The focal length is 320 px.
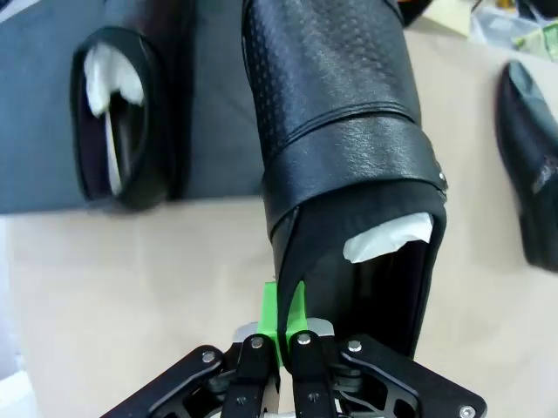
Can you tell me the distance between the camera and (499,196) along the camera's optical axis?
1.069 ft

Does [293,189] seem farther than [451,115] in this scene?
No

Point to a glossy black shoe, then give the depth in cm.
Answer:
(340, 131), 10.0 cm

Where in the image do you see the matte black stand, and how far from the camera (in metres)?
(35, 131), 0.262 metres

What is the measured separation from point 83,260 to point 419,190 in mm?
383

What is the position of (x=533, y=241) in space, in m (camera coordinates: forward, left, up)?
(0.296, -0.307, -0.034)

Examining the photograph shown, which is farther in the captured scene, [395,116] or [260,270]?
[260,270]

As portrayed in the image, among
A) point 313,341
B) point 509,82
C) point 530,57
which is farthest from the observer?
point 530,57

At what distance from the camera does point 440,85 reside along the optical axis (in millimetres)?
333

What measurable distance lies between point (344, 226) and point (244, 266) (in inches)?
9.70

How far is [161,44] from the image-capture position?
18.4 cm

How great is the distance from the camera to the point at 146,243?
33.7 cm

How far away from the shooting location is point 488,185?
0.327m

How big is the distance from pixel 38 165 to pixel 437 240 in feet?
1.198

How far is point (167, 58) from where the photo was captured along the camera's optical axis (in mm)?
198

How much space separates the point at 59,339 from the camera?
0.336m

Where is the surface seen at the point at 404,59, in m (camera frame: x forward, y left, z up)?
(0.113, -0.051, 0.064)

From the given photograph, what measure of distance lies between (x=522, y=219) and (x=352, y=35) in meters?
0.362

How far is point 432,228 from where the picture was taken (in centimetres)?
10.9
